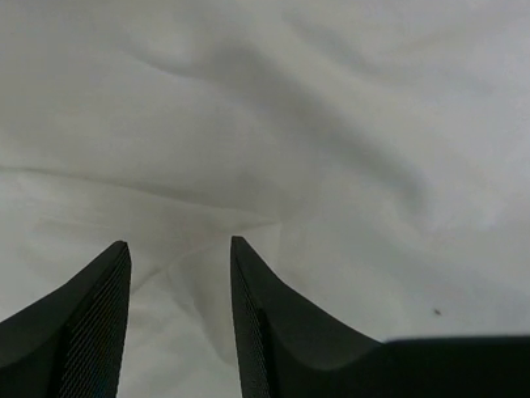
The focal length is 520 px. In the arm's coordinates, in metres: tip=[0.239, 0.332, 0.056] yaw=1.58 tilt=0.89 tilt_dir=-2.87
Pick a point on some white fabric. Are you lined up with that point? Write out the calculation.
White fabric: pixel (340, 64)
Where the gripper would land if it went straight down: (213, 235)
Offset right in the image ≈ 0.044 m
Offset up in the image ≈ 0.057 m
Image right, in the arm's axes = (cos(yaw), sin(yaw)) = (cos(1.58), sin(1.58)) = (-0.009, 1.000)
Image up, in the arm's axes = (-sin(yaw), cos(yaw)) = (-1.000, -0.009)
Move = offset right × image right + offset up × image up = 0.044 × (-0.009, 1.000) + 0.057 × (-1.000, -0.009) = (-0.057, 0.043) m
Goal = tip + move = (0.239, 0.332) + (-0.057, 0.043) = (0.182, 0.375) m
Length of the move = √((-0.057)² + 0.043²) = 0.071 m
Lined up (within 0.02 m)? 0.071 ≥ 0.02, so no
